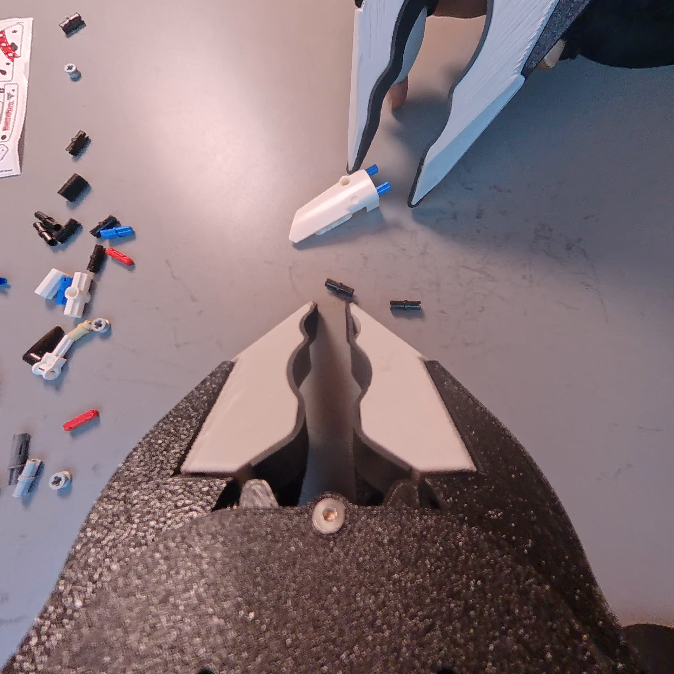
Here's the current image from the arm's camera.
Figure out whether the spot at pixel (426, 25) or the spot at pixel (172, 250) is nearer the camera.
The spot at pixel (172, 250) is in front.
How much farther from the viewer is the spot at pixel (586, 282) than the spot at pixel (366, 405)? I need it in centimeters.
Looks like 7.5 cm.
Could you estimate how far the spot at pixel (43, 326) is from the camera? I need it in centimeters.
Roughly 15.6 cm.
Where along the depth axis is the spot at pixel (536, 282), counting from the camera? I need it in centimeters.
Approximately 15.6 cm.
